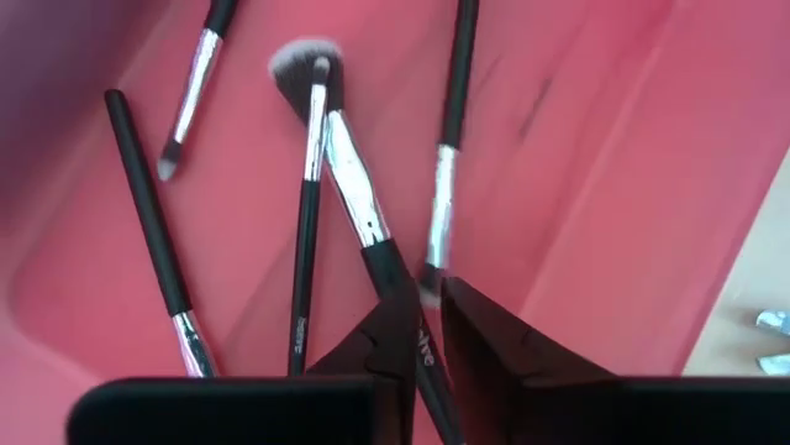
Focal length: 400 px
The physical width of the silver ferrule at (x=347, y=167) comes out to 1.2 centimeters.
Measured along its longest side, the silver ferrule at (x=347, y=167) is about 4.7 centimeters.
